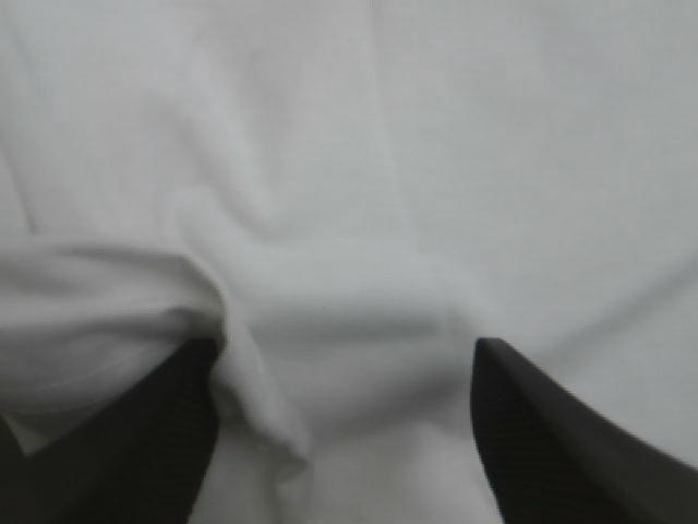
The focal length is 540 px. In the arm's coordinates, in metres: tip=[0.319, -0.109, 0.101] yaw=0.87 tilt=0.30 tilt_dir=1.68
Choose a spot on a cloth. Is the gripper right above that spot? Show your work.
Cloth: pixel (345, 190)
Spot straight below the gripper: (334, 346)
Offset right in the picture ≈ 0.004 m
Offset up in the picture ≈ 0.040 m
Picture right, in the arm's axes = (cos(yaw), sin(yaw)) = (cos(0.87), sin(0.87)) = (0.645, 0.764)
Picture up, in the arm's axes = (-sin(yaw), cos(yaw)) = (-0.764, 0.645)
Move = offset right * picture right + offset up * picture up = 0.004 * (0.645, 0.764) + 0.040 * (-0.764, 0.645) = (-0.028, 0.029) m
New position = tip + move = (0.319, -0.109) + (-0.028, 0.029) = (0.291, -0.080) m
Length of the move = sqrt((-0.028)^2 + 0.029^2) = 0.040 m
Lined up (within 0.02 m)? 0.040 >= 0.02, so no
